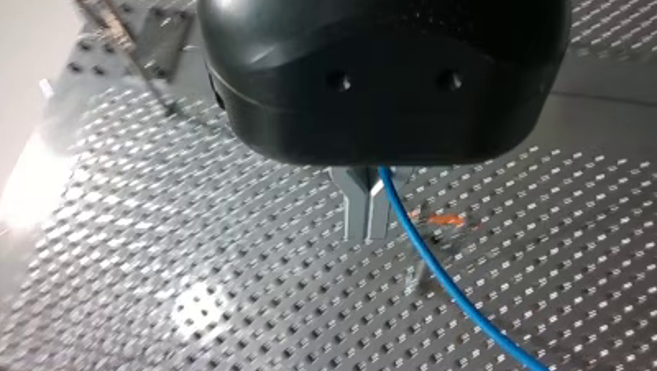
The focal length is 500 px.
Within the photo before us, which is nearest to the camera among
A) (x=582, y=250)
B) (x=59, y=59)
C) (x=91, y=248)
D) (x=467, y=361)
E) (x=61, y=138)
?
(x=467, y=361)

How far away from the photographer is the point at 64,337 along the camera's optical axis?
43.7 cm

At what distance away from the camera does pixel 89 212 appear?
19.05 inches

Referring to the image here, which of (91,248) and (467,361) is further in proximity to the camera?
(91,248)

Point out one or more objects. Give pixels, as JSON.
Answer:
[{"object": "blue cable", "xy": [434, 265]}]

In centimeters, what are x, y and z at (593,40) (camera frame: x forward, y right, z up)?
(52.8, 27.7, 15.2)

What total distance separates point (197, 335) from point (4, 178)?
28.3 cm

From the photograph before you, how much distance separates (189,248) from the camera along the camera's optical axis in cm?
46.1

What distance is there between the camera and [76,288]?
0.45 m

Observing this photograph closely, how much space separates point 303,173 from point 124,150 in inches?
7.36

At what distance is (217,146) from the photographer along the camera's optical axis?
506 millimetres

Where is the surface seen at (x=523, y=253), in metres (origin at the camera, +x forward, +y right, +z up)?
(0.440, 0.171, -0.060)

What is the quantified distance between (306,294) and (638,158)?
13.11 inches

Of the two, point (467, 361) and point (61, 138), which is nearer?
point (467, 361)

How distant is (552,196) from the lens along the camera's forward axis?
0.46 m

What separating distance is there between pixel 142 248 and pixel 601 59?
0.49 m

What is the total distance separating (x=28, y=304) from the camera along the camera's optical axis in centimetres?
45.2

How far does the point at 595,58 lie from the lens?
20.45 inches
